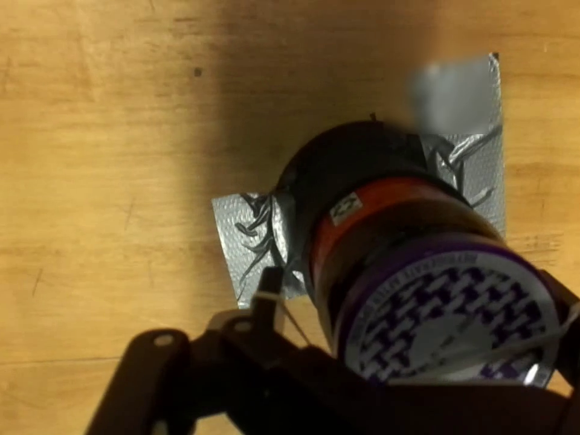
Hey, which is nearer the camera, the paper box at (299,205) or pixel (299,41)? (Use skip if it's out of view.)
skip

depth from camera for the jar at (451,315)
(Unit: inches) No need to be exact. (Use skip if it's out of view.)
5 inches.

